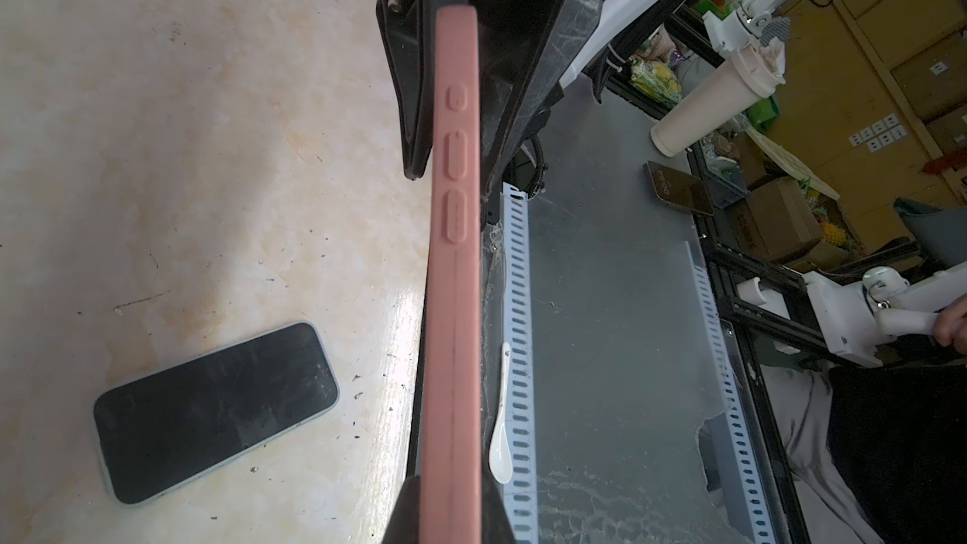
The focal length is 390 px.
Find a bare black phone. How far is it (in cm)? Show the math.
Location: (177, 422)
Endpoints: (195, 358), (232, 458)
Size in pixels = √((232 − 195)² + (458 − 358)²) = 107 px
Actual size ≈ 7.2 cm
Depth = focal length × actual size ÷ size in pixels = 390 × 7.2 ÷ 107 = 26.2 cm
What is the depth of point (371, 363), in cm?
35.4
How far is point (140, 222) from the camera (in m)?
0.311
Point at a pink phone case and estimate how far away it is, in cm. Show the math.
Location: (450, 419)
Endpoints: (426, 324), (480, 324)
Size in pixels = 480 − 426 = 54 px
Actual size ≈ 1.1 cm
Depth = focal length × actual size ÷ size in pixels = 390 × 1.1 ÷ 54 = 7.9 cm
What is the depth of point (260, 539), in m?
0.272
